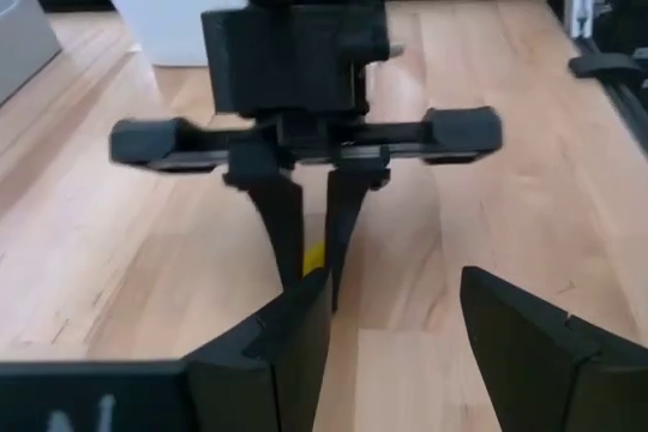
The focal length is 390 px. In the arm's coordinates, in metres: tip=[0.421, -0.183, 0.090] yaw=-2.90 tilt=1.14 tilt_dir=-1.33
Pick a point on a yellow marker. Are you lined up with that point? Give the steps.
Yellow marker: pixel (315, 256)
Spot straight below the gripper: (389, 406)
Error right in the picture ~ -0.039 m
Error up in the picture ~ 0.079 m
Picture right, in the arm's axes = (cos(yaw), sin(yaw)) = (cos(-2.90), sin(-2.90)) = (-0.971, -0.239)
Picture up, in the arm's axes = (-sin(yaw), cos(yaw)) = (0.239, -0.971)
Move = error right * picture right + error up * picture up = -0.039 * (-0.971, -0.239) + 0.079 * (0.239, -0.971) = (0.057, -0.067) m
New position = tip + move = (0.421, -0.183) + (0.057, -0.067) = (0.478, -0.250) m
Length of the move = sqrt(0.057**2 + (-0.067)**2) = 0.088 m
Lined up (within 0.02 m)? 0.088 >= 0.02, so no
